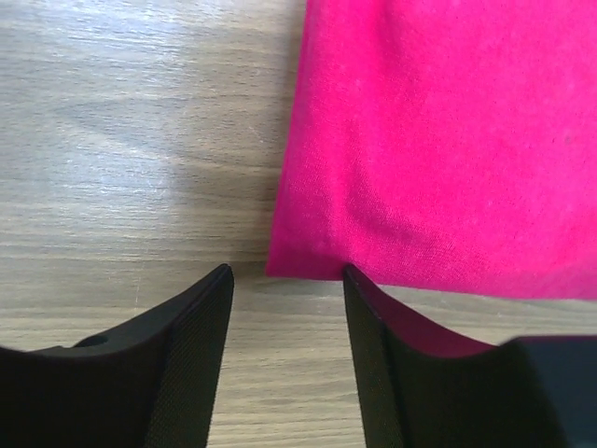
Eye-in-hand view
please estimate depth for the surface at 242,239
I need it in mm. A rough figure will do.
From the lens, the surface at 242,239 is about 150mm away.

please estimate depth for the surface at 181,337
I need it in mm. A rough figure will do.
From the lens, the surface at 181,337 is about 91mm away.

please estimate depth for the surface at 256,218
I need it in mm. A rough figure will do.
From the lens, the surface at 256,218 is about 147mm away.

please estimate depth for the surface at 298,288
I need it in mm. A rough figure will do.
From the lens, the surface at 298,288 is about 165mm away.

